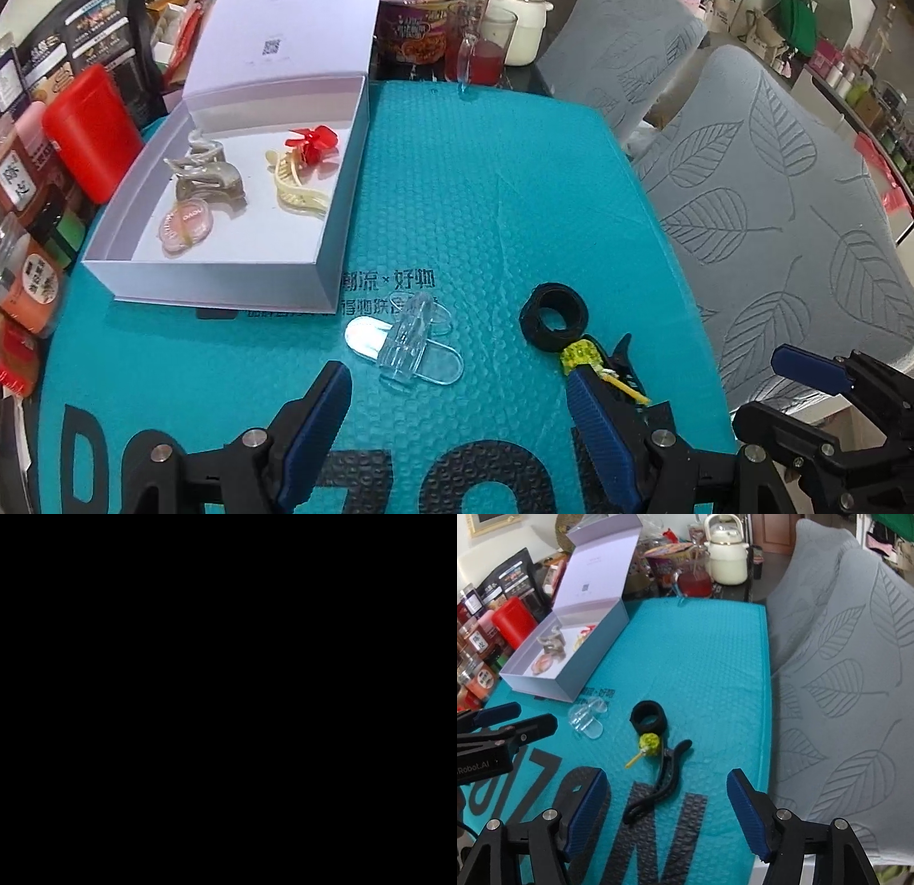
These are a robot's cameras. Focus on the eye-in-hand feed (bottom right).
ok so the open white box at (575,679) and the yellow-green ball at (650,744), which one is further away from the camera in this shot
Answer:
the open white box
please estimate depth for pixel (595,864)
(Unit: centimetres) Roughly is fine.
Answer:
approx. 16 centimetres
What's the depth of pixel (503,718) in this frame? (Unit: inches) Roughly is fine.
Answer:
approx. 7 inches
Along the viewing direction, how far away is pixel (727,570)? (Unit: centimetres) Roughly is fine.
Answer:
approx. 45 centimetres
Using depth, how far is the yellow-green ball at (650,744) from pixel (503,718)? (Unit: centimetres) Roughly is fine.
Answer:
approx. 17 centimetres
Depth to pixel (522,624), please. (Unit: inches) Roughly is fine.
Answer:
approx. 17 inches
